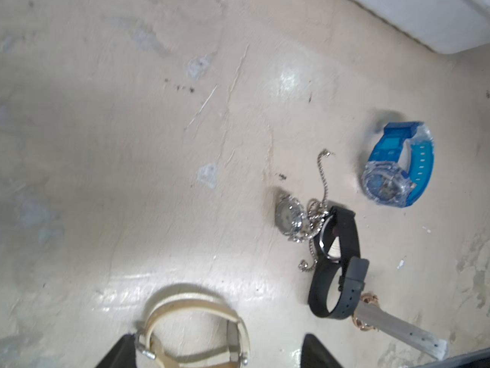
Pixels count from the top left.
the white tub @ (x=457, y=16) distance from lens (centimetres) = 19.0
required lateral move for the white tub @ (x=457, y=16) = right
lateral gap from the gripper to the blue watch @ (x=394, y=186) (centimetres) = 14.4 right
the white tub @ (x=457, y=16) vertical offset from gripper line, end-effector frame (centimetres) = 11.8 up
